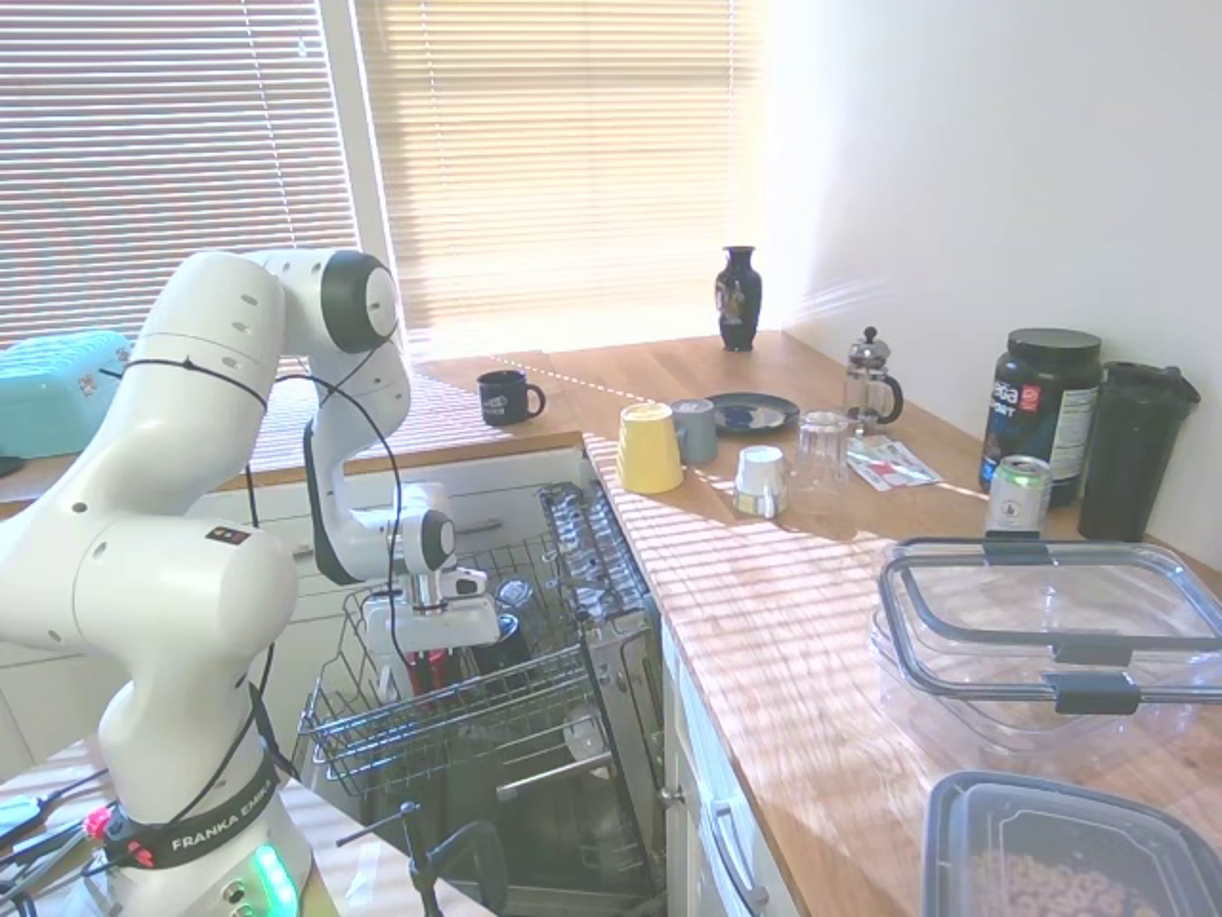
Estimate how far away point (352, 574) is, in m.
1.014
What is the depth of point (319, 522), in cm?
98.4
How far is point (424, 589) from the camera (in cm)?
110.1
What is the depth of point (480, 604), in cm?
113.0
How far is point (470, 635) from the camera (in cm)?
113.4
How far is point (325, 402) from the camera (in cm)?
88.8
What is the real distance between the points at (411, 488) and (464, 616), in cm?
21.2
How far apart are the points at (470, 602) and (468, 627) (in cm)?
3.8
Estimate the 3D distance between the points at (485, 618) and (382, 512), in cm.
23.3
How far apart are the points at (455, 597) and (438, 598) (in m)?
0.026
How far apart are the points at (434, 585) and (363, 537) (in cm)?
14.7
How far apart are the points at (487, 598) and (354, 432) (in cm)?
35.7
